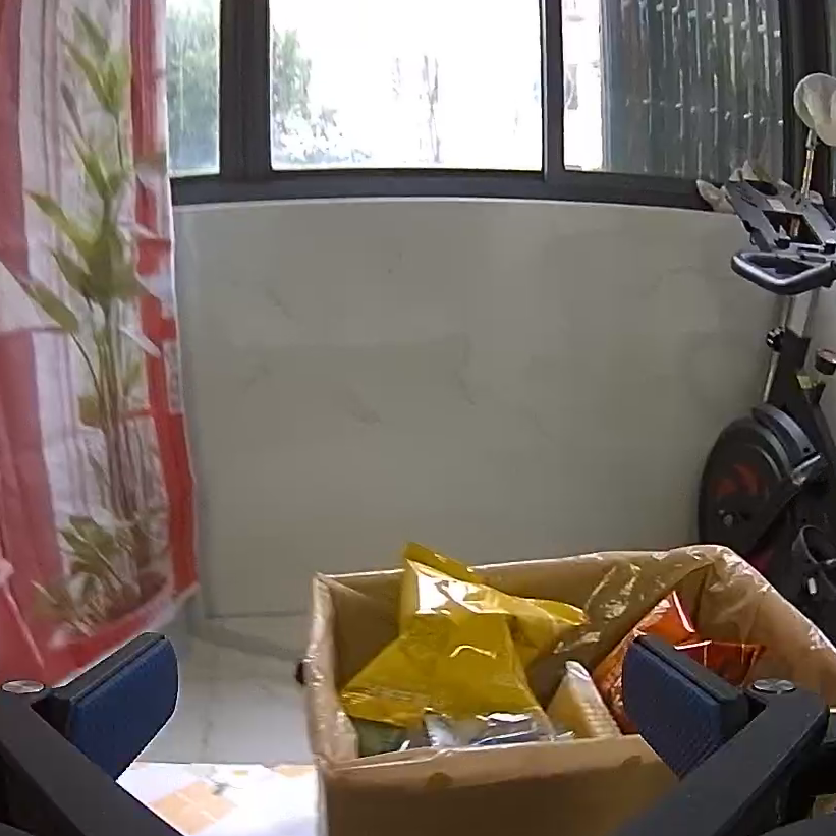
After mirroring the image left-to-right, is the exercise bike at (775, 490) on the left or right side?
Answer:
Left.
Taking x to grow rightward, would the offset dx = x_object - x_centre for the box at (554, 798) be negative or positive?
Answer:
Positive.
